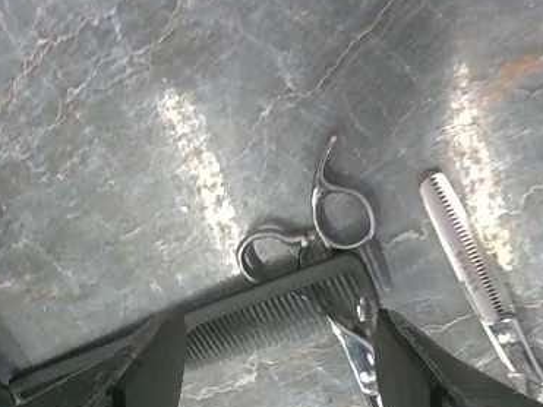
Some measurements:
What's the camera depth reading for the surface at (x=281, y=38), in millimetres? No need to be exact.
roughly 197mm
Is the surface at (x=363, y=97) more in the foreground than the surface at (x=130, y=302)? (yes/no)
yes
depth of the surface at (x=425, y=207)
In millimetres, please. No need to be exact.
roughly 206mm
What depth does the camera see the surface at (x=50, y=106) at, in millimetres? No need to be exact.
roughly 220mm
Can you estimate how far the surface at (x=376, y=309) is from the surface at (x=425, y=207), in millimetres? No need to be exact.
roughly 45mm
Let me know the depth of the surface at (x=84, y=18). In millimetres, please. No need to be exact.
roughly 207mm
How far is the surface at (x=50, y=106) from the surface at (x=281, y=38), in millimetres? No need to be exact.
roughly 92mm
